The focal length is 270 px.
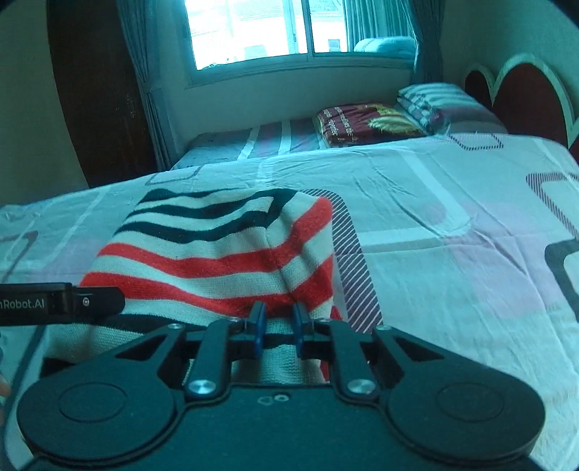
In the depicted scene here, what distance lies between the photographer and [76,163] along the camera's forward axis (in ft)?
6.10

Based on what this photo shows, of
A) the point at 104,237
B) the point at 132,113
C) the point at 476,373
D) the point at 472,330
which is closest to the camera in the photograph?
the point at 476,373

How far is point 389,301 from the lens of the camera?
0.652 feet

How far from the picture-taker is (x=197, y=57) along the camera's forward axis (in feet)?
5.04

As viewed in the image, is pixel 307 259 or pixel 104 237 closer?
pixel 307 259

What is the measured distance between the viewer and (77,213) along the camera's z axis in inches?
16.14

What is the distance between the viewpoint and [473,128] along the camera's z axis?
0.98 metres

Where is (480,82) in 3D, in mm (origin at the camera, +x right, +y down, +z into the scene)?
(1326, -1125, 1205)

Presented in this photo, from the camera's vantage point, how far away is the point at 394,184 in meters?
0.34

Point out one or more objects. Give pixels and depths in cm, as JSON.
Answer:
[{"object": "patterned bedsheet", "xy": [452, 225], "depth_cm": 25.7}]

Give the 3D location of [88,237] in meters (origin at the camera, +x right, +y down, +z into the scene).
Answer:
(-0.305, -0.015, 0.335)

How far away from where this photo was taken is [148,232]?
8.33 inches

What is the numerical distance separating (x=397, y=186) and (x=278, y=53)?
6.069ft

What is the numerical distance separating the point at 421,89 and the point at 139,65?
1837mm

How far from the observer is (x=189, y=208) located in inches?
10.19

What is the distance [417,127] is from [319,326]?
4.485ft

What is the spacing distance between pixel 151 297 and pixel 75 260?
0.26 metres

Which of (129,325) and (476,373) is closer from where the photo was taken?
(476,373)
